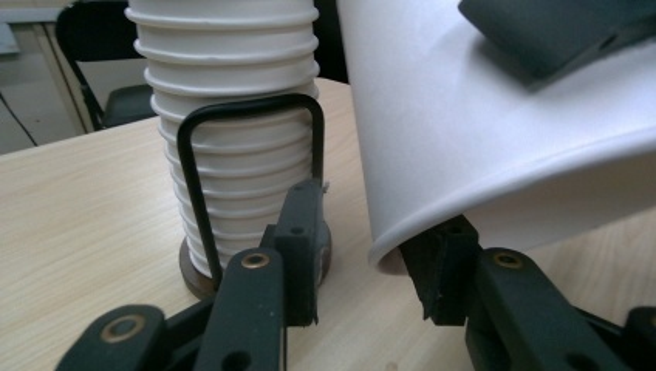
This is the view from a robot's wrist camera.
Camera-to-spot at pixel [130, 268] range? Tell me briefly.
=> 232 millimeters.
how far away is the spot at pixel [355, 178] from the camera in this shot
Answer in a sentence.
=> It's about 339 millimeters away.
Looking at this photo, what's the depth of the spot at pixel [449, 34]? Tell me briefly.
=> Close to 81 millimeters.
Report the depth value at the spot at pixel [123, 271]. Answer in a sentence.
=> The spot at pixel [123, 271] sits about 230 millimeters away.
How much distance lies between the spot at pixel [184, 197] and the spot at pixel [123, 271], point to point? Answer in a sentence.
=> That's roughly 95 millimeters.
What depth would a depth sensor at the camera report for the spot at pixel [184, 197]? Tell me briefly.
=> Estimated at 182 millimeters.
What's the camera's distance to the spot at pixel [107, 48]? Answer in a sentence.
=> I'd estimate 982 millimeters.
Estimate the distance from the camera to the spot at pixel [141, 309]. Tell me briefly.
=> Close to 59 millimeters.
